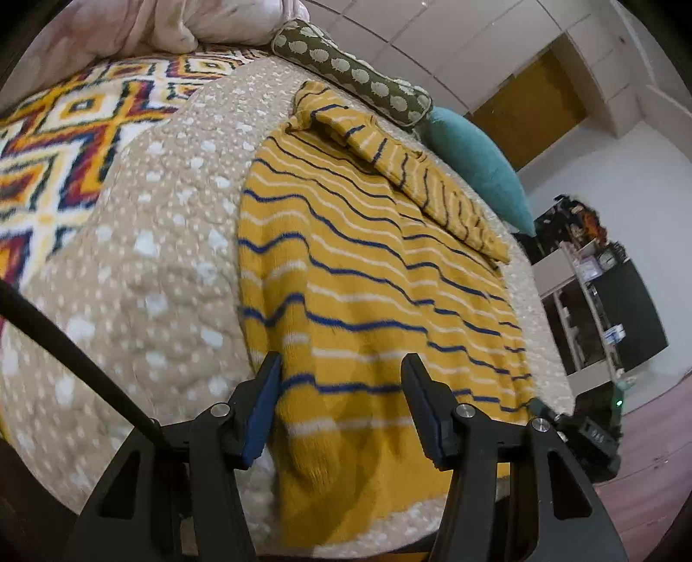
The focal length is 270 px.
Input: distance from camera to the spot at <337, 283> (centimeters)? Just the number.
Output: 17.1
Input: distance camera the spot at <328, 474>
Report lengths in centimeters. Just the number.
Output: 9.3
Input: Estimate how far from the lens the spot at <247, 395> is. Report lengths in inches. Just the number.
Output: 3.2
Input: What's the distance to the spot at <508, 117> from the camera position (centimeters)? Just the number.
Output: 205.1
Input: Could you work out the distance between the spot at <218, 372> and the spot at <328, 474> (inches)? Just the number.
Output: 2.5
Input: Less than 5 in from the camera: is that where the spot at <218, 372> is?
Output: Yep
